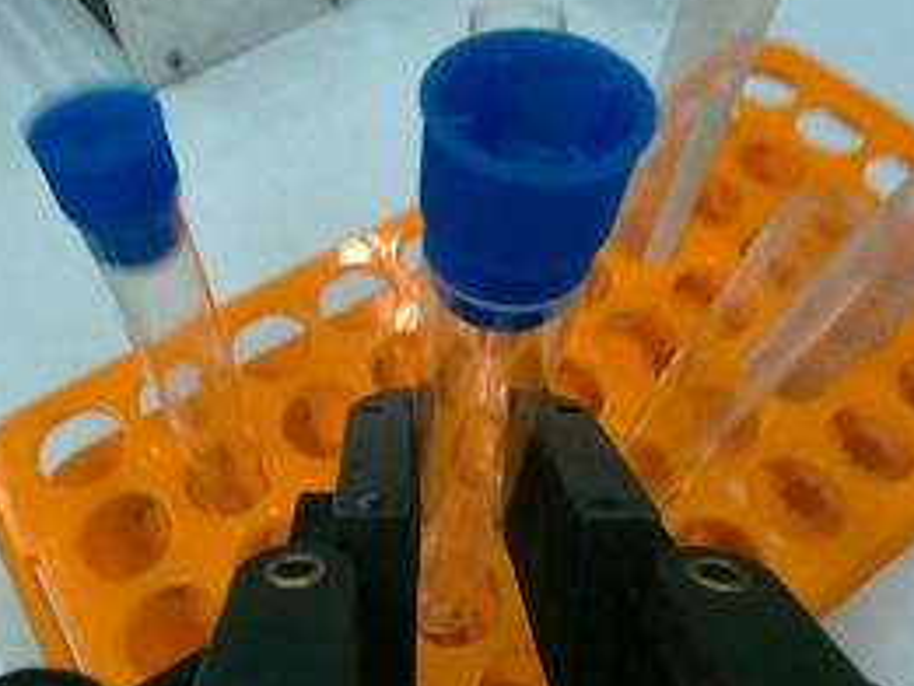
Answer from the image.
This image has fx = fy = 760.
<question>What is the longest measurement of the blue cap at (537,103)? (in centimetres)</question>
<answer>2.1</answer>
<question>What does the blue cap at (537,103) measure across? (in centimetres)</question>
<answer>1.4</answer>
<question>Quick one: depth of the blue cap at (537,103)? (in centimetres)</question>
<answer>5.8</answer>
